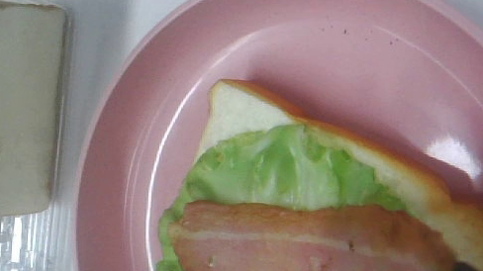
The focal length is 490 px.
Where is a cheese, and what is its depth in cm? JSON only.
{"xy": [29, 31], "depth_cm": 23.5}
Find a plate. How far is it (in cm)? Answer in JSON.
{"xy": [376, 59], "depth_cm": 18.2}
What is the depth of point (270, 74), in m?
0.20
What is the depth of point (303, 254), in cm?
13.0
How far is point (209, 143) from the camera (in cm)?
19.6
